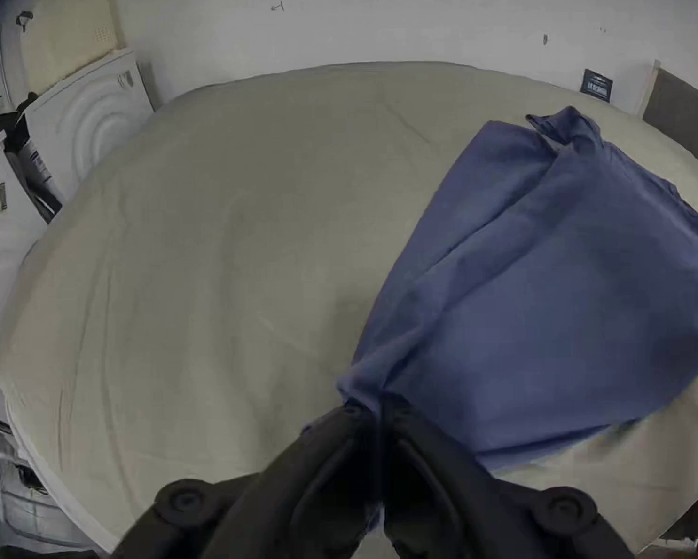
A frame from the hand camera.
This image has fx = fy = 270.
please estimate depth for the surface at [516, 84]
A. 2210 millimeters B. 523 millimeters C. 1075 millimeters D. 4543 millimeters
B
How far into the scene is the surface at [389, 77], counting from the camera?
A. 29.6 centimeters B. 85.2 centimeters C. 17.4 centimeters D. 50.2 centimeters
D
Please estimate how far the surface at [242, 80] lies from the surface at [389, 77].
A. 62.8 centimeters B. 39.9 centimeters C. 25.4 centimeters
A
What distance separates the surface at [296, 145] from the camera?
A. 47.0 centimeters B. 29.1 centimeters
B
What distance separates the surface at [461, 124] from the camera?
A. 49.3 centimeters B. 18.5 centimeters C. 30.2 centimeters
C
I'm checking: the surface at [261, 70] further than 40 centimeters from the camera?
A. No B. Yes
B
